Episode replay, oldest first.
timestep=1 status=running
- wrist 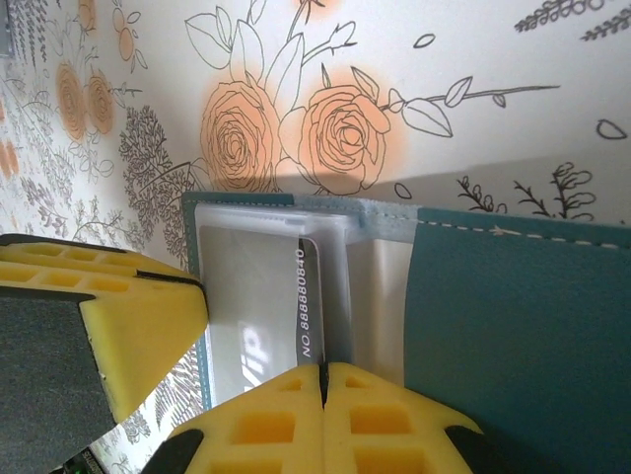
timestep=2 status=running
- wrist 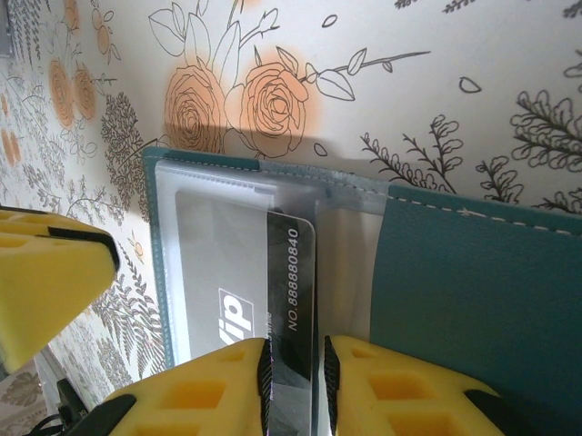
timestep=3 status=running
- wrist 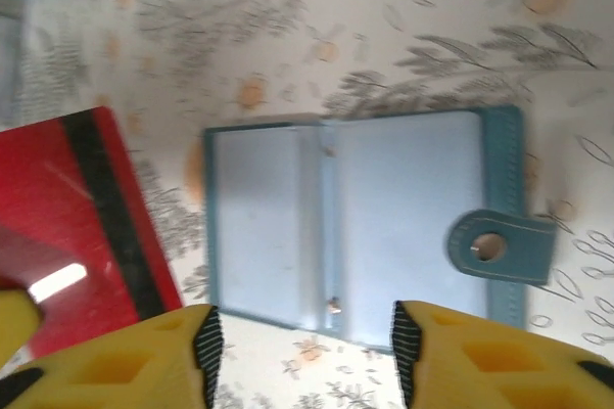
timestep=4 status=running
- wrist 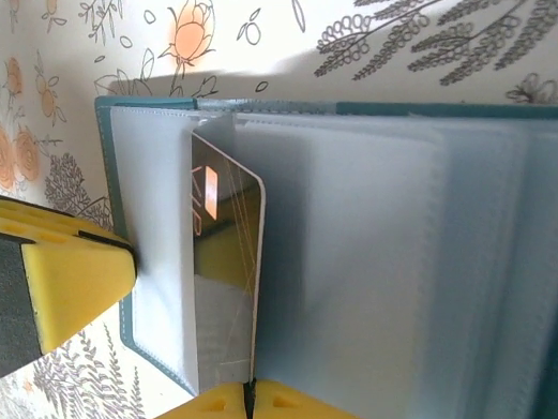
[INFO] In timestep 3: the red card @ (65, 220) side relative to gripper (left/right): left
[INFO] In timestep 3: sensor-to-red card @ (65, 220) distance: 5 in
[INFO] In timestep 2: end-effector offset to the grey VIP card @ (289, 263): left 0 in, then up 1 in, then forward 0 in
